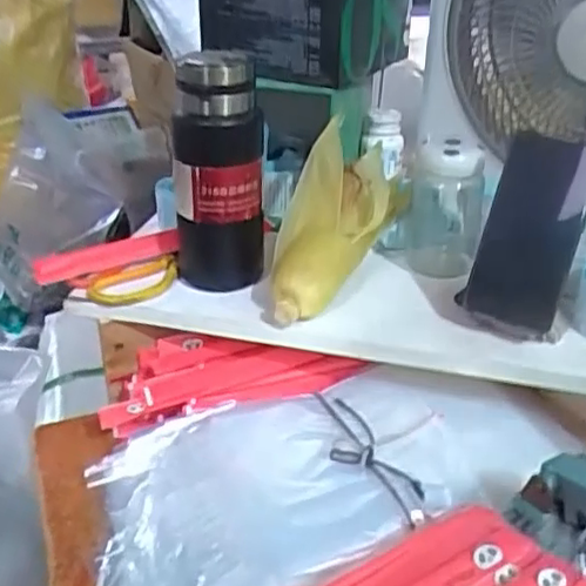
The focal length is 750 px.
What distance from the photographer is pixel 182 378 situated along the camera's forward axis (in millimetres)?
710

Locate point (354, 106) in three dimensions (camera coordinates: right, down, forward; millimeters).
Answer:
(67, -205, 816)

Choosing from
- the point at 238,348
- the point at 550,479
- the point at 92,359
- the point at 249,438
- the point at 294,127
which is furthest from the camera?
the point at 92,359

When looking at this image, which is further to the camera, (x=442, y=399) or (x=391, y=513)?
(x=442, y=399)

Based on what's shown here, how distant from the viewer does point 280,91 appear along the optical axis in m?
0.767

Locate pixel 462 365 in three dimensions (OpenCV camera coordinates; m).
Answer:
(0.144, 0.062, 0.634)

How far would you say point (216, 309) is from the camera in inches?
27.04

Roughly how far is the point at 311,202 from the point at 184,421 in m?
0.229

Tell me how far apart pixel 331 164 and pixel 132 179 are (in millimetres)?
950

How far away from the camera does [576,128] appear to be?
2.558ft

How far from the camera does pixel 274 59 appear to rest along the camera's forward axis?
0.766m

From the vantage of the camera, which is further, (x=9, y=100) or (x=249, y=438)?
(x=9, y=100)

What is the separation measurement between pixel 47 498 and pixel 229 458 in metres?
0.167

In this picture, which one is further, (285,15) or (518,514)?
(285,15)

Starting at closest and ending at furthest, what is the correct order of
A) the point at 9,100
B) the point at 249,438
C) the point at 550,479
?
the point at 550,479 < the point at 249,438 < the point at 9,100

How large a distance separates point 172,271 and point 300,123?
0.727ft

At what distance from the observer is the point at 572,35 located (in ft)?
2.415

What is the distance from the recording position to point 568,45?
757 mm

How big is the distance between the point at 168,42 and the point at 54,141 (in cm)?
33.1

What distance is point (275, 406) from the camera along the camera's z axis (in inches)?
26.48

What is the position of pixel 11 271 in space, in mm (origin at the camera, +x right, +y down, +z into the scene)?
(-553, -42, 1480)

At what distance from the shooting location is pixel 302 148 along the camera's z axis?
867 mm

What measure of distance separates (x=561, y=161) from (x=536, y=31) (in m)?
0.235
